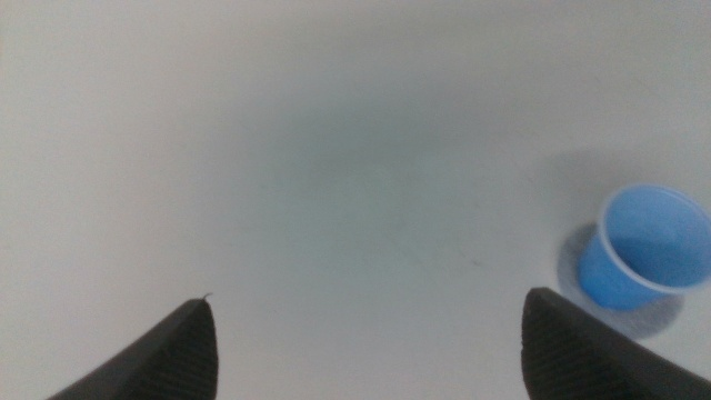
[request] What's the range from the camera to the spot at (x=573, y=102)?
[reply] 44.2cm
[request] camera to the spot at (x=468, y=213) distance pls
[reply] 39.5cm
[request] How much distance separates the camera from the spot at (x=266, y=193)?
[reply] 41.4cm
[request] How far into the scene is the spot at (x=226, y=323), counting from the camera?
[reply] 36.2cm
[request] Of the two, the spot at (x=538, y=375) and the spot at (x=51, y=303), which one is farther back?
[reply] the spot at (x=51, y=303)
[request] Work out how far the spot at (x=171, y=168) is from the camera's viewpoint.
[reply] 43.2cm
